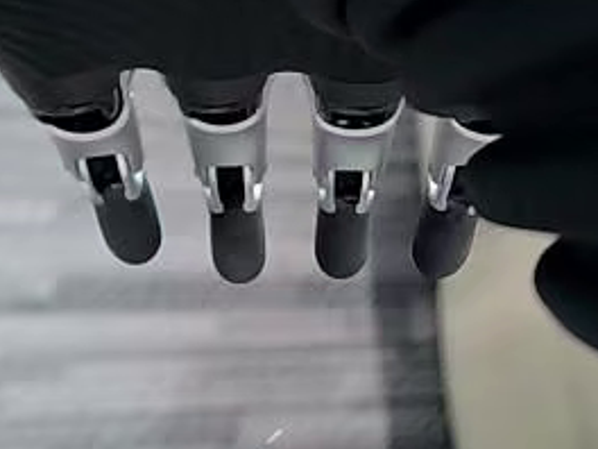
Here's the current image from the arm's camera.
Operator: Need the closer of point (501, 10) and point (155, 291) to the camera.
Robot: point (501, 10)
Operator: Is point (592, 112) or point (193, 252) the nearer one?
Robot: point (592, 112)
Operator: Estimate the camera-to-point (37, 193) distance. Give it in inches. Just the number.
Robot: 25.8
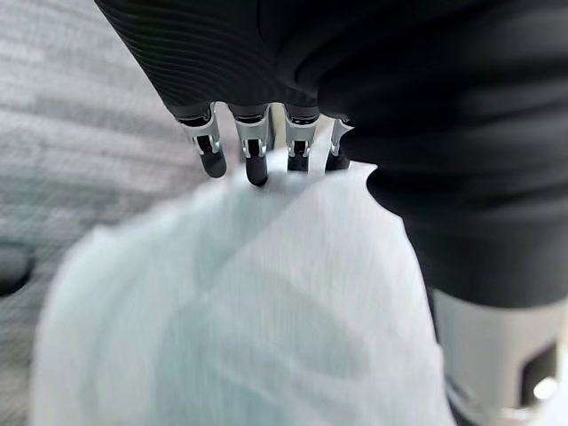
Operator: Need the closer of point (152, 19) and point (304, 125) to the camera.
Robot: point (152, 19)
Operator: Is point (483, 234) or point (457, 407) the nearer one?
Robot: point (483, 234)
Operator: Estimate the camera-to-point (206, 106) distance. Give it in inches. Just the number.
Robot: 4.3
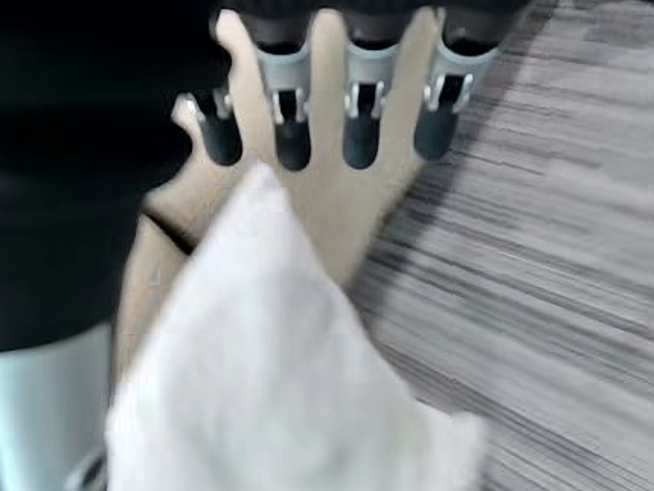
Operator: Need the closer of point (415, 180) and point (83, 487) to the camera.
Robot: point (83, 487)
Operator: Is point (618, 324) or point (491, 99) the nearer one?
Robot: point (618, 324)
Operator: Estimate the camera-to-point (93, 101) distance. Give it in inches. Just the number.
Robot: 2.1
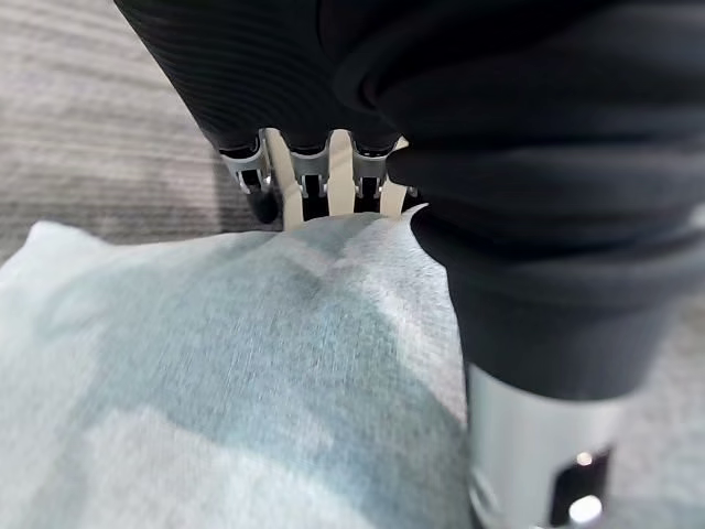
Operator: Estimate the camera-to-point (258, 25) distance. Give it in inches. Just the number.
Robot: 2.6
